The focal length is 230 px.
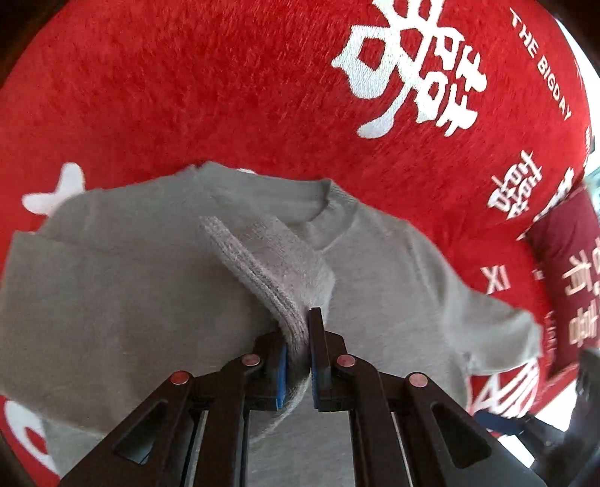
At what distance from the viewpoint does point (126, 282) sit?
0.435ft

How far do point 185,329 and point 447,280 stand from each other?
0.27m

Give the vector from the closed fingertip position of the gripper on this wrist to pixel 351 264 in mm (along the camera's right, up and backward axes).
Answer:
(44, 25, -70)

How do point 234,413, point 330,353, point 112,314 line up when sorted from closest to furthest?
point 234,413 < point 330,353 < point 112,314

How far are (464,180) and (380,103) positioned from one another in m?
0.17

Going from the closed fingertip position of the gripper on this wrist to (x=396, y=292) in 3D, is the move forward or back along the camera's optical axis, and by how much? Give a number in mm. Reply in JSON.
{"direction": "forward", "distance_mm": 67}

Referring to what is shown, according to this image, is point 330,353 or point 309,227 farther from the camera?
point 309,227

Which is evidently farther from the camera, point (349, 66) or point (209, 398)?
point (349, 66)

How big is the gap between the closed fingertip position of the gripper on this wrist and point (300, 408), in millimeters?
72

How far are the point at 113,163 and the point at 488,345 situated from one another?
1.648ft

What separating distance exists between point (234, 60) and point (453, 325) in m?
0.33

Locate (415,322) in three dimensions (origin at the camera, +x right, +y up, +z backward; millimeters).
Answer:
(105, -63, -188)

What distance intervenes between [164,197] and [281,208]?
10.8cm

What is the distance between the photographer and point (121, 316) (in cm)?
12.1

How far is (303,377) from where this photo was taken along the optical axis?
0.295 feet

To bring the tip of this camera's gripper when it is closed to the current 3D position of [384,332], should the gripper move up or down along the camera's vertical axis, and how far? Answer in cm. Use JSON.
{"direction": "down", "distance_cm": 3.1}

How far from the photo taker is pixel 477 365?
0.20 metres

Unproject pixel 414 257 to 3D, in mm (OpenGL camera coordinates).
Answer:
(119, -4, -224)

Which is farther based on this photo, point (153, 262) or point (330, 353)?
point (153, 262)

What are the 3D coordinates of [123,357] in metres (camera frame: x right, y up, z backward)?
(-0.121, -0.070, -0.110)

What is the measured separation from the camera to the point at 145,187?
0.17 meters

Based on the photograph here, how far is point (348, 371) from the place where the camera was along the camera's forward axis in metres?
0.07

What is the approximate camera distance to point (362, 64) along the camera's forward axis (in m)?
0.13

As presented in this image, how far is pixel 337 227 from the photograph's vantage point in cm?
21.5

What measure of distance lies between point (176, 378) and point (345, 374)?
0.06 metres

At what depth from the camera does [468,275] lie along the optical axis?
28.8 cm

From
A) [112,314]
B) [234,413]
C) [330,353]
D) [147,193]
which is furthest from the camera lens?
[147,193]
